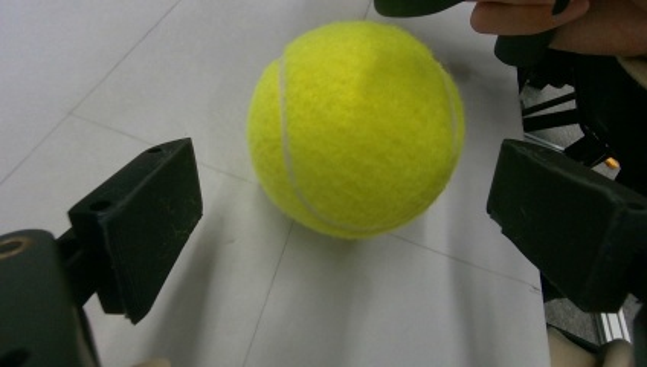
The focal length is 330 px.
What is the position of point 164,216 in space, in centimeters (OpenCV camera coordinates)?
(-3.4, 0.7, 7.0)

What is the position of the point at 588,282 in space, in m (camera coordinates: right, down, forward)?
(0.053, 0.020, 0.066)

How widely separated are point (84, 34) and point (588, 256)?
194 millimetres

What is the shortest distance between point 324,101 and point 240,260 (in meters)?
0.06

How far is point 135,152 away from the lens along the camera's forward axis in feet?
0.40

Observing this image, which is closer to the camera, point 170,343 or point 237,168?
point 170,343

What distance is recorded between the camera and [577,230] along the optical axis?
0.224ft

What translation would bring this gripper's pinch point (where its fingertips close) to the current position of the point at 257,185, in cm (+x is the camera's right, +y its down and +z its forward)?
(-3.1, 0.5, 2.2)

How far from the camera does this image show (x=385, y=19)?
21.3cm

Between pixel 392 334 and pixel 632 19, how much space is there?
17.2 cm

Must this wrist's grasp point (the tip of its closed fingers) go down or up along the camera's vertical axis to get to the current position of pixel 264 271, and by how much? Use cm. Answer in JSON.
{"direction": "down", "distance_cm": 3.5}

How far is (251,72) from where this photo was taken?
0.16 metres

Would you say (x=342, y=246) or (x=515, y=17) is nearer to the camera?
(x=342, y=246)

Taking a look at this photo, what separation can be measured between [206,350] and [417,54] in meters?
0.10

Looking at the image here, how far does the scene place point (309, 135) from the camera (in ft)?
0.27

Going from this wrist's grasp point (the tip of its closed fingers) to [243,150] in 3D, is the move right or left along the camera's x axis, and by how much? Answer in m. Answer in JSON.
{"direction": "left", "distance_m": 0.038}

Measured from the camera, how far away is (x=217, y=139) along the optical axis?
0.14 m

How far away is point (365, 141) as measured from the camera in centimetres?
8.0

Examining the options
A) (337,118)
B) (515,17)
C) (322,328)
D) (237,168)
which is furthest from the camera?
(515,17)

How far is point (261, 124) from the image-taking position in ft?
0.30

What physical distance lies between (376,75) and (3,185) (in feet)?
0.40

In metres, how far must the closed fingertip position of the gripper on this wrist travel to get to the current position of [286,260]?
0.04

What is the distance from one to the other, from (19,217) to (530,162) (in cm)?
14.7

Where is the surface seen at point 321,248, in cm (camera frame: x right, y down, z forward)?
(-0.1, 2.4, 12.4)

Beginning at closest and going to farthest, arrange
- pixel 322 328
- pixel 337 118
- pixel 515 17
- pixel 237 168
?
1. pixel 337 118
2. pixel 322 328
3. pixel 237 168
4. pixel 515 17

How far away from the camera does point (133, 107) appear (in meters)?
0.13
